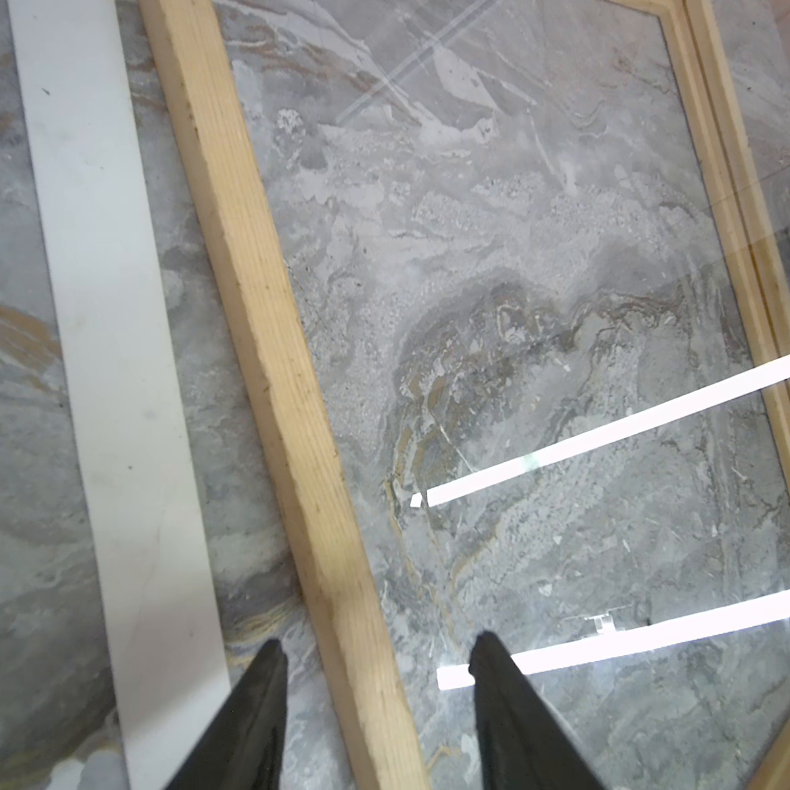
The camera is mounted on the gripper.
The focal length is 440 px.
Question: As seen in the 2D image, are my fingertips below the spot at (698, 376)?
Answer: Yes.

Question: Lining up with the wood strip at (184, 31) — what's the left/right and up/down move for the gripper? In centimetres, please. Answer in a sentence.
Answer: Getting the TCP in line with the wood strip at (184, 31) takes 5.2 cm to the left and 12.0 cm up.

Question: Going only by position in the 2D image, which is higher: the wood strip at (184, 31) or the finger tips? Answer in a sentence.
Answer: In the 2D image, the wood strip at (184, 31) appears higher than the finger tips.

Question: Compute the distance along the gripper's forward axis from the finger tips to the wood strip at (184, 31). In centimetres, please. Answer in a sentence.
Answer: The approach depth from the fingertips to the wood strip at (184, 31) is about 9.4 cm.

